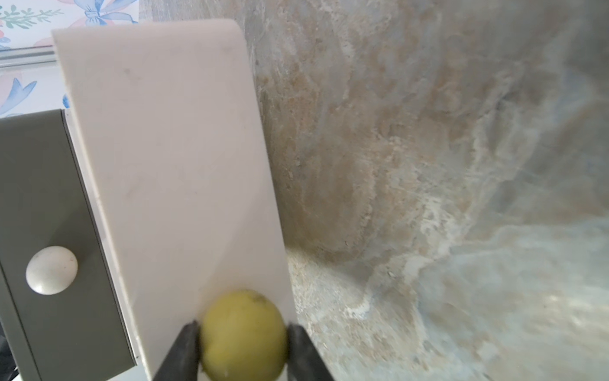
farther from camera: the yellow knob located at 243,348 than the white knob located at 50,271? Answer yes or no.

no

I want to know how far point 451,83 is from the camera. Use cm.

roughly 12.2 centimetres

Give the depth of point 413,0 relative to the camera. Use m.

roughly 0.124 metres

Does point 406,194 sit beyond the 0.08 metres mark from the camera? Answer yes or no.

yes

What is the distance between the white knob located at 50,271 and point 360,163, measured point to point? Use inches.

roughly 8.1 inches

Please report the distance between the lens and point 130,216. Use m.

roughly 0.084 metres

